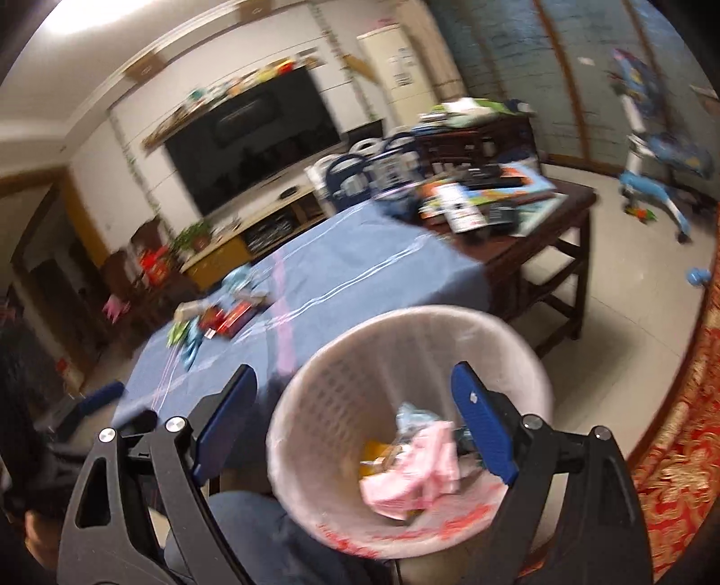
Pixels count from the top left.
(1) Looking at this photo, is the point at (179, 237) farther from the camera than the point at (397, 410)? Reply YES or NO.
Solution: YES
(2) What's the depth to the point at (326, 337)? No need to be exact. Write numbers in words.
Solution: thirty-nine centimetres
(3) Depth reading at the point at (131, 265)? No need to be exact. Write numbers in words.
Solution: two hundred forty-two centimetres
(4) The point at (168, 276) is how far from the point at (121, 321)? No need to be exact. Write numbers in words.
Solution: eighty-seven centimetres
